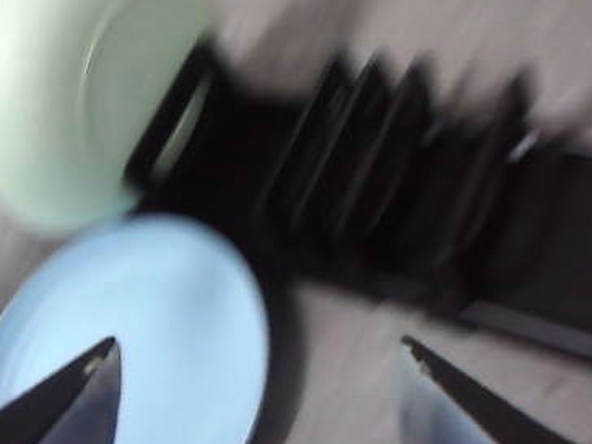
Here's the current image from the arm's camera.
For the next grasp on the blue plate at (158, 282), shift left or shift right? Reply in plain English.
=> To center on the blue plate at (158, 282), the arm must translate left.
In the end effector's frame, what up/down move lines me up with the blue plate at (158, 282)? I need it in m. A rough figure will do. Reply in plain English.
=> For the arm to point straight at the blue plate at (158, 282), its up/down shift in the end effector's frame is 0.13m down.
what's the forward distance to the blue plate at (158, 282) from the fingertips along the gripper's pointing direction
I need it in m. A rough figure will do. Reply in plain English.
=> Along the tool axis, the blue plate at (158, 282) sits beyond the tool tip by 0.29m.
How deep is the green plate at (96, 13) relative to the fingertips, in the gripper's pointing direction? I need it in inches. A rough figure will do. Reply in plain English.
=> The forward offset of the green plate at (96, 13) from the gripper's fingertips along the gripper's pointing direction is 10in.
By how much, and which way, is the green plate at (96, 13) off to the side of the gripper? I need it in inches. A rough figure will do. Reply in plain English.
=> To be in line with the green plate at (96, 13), the fingertips should slide 3in to the left.
